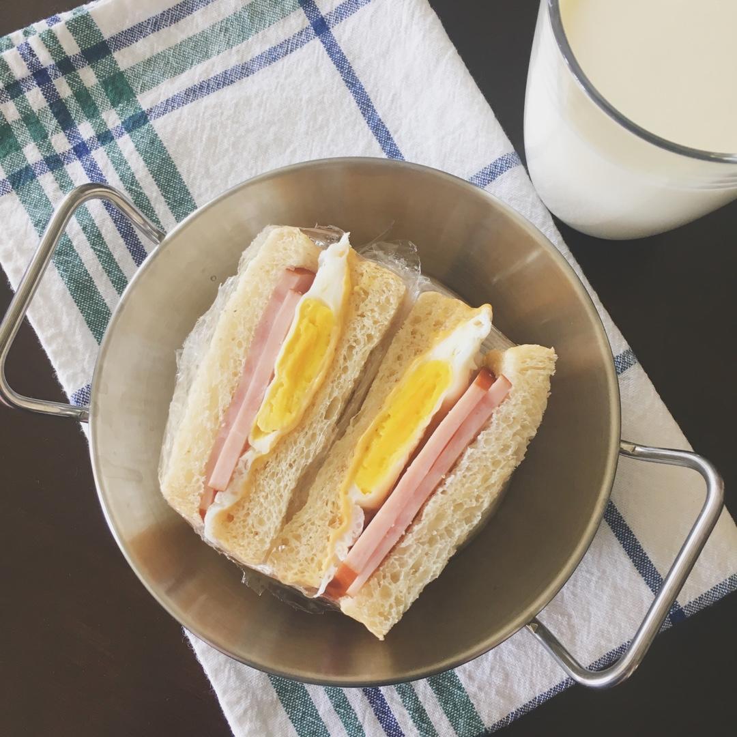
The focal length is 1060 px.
Taking its longest dimension, the fried egg at (x=295, y=368) measures about 0.107 m.
The object referred to as the sandwich half at (x=414, y=463) is roughly 0.104 m long.
The estimated length of the white bread slice at (x=316, y=422) is 0.106 m.
Looking through the camera, the fried egg at (x=295, y=368) is about 0.339 m away.
The sandwich at (x=346, y=424) has a width of 0.111 m.
